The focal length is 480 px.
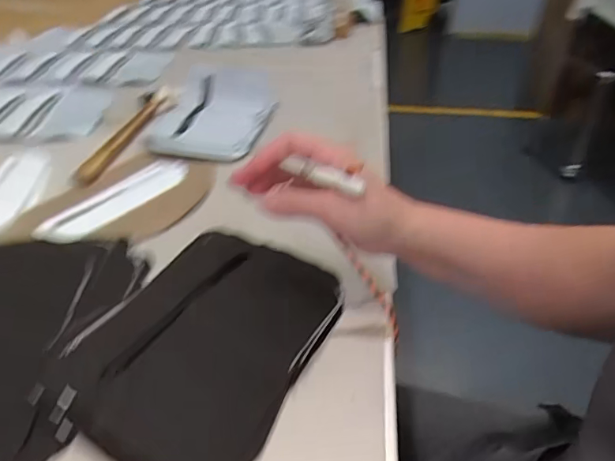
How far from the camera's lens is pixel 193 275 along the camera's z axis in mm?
394

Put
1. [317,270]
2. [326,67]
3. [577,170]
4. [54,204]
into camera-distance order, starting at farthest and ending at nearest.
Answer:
[577,170], [326,67], [54,204], [317,270]

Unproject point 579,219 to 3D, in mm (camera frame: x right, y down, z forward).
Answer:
(1307, -51, 2278)

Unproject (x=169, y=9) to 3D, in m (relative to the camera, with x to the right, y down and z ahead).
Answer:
(-0.408, -0.652, 1.423)

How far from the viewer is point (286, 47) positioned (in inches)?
45.84

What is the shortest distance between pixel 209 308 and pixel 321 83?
761 mm

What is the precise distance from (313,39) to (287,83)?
0.729 feet

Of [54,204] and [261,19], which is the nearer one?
[54,204]

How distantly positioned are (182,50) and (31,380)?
3.197 feet

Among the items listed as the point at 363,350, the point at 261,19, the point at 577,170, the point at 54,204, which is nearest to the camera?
the point at 363,350

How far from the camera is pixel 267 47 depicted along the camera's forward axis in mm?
1158

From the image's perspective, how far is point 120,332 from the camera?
0.339 meters

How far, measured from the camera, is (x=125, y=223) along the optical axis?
1.702 feet

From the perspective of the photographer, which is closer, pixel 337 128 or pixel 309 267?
pixel 309 267

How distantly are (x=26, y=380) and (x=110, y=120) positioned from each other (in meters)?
0.533

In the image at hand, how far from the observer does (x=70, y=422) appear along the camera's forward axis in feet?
1.056

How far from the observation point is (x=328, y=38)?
116.9cm

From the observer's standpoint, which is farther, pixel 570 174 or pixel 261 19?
pixel 570 174

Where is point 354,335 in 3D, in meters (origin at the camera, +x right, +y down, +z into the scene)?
(0.037, 0.084, 0.382)

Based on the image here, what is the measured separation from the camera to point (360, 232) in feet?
1.210

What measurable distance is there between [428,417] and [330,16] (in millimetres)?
920

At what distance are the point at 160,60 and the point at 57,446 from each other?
941 mm

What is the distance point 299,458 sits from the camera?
0.300 meters
